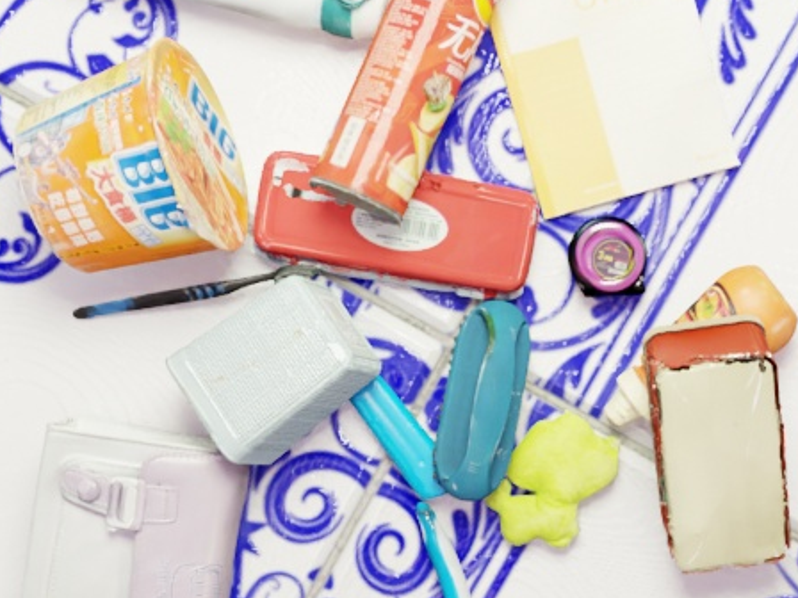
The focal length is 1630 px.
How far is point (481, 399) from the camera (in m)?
1.11
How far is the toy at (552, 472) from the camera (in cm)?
117.1
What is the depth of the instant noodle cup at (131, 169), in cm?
111.8
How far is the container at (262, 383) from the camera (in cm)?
113.5
